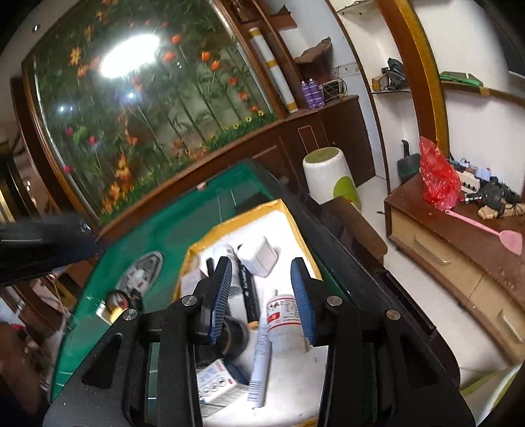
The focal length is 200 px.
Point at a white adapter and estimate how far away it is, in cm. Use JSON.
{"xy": [262, 257], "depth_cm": 24.7}
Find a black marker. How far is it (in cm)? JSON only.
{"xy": [248, 292], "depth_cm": 23.9}
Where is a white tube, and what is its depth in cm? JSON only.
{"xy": [261, 361], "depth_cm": 15.5}
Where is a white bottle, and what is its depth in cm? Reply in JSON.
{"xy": [284, 320], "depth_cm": 16.9}
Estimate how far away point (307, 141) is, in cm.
141.5
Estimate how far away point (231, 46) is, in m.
1.107
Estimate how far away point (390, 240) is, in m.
0.946
